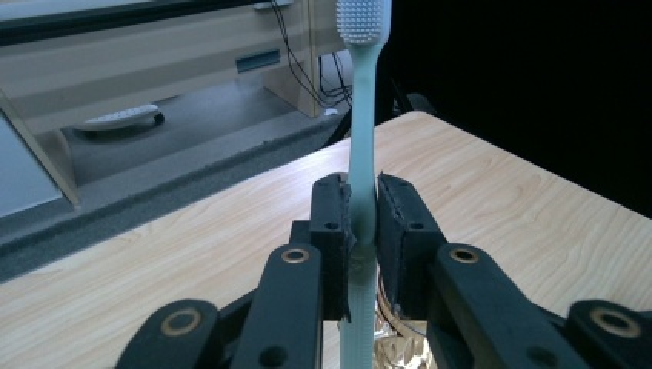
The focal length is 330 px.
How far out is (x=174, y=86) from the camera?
1328 mm

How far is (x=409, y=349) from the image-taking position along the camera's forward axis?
0.219 metres

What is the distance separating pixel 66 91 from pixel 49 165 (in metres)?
0.283

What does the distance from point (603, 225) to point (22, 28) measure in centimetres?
119.1

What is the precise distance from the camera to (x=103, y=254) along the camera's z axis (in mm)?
379

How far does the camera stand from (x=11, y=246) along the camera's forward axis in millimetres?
1216

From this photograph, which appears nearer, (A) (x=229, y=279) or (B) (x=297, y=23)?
(A) (x=229, y=279)

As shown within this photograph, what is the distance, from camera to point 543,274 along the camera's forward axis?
1.113 feet

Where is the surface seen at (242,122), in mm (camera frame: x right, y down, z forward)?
(-451, -335, 1791)

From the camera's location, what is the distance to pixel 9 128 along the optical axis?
108.1 centimetres

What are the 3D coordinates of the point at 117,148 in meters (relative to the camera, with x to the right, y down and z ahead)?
(-1.033, -0.180, 1.642)

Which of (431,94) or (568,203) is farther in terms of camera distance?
(431,94)

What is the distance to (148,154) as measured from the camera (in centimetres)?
158.6

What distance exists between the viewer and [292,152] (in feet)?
5.242

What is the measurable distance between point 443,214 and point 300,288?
37.9 centimetres

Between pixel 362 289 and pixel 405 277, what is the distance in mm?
31

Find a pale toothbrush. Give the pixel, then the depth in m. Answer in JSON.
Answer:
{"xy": [362, 139], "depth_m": 0.100}

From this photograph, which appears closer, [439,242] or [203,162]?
[439,242]
